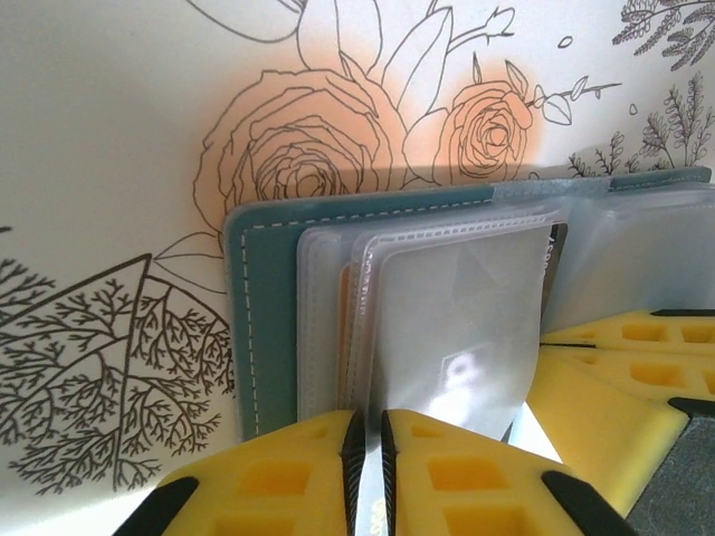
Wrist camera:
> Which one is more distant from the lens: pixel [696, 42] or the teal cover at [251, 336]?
Pixel [696, 42], it's more distant.
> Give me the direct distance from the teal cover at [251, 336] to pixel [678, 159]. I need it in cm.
Around 14.2 cm.
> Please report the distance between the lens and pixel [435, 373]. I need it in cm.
Somewhere near 9.5 cm.
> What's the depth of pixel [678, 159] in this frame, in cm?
Approximately 13.7 cm.
